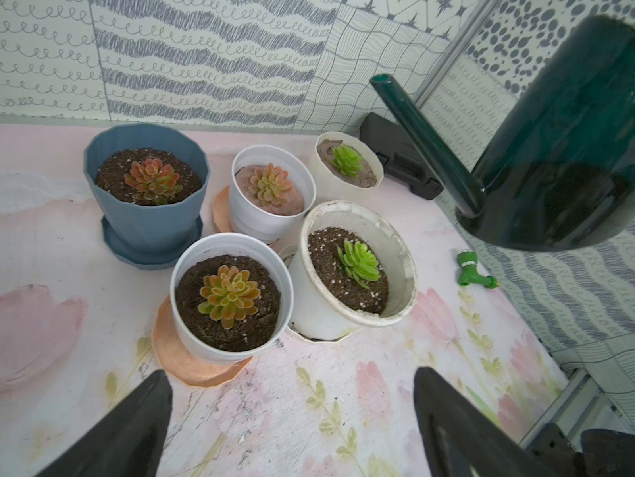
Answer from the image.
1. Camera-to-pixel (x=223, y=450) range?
Around 29.8 cm.
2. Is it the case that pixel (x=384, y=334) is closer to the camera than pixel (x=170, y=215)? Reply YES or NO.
NO.
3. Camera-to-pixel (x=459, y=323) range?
That's 56.7 cm.
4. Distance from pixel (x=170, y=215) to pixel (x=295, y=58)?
My estimate is 44.2 cm.
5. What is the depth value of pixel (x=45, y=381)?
Its depth is about 25.8 cm.
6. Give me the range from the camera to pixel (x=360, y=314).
It's 29.6 cm away.
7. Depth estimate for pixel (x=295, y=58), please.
Estimated at 55.7 cm.
